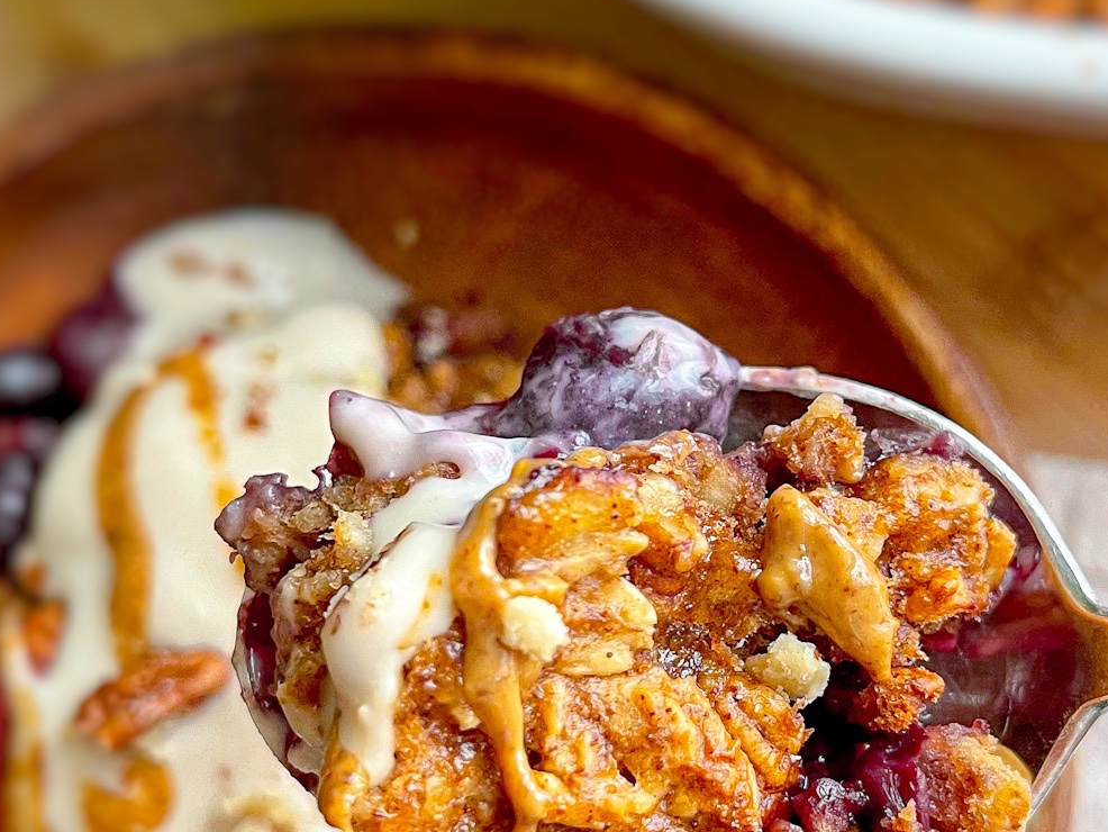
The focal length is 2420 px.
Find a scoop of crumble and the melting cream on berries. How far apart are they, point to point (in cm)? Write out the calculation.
Scoop of crumble: pixel (637, 699), depth ≈ 18.8 cm
Melting cream on berries: pixel (181, 596), depth ≈ 24.1 cm
Difference across the image ≈ 4.8 cm
Depth difference = 24.1 - 18.8 = 5.3 cm
Straight-line distance = √(difference across the image² + depth difference²) = √(4.8² + 5.3²) = 7.2 cm
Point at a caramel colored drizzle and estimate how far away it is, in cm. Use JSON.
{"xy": [501, 734], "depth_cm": 18.3}
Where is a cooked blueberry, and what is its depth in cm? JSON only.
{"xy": [620, 379], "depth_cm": 20.4}
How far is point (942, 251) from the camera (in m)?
0.232
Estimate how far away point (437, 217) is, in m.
0.241
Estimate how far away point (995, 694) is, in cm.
21.4
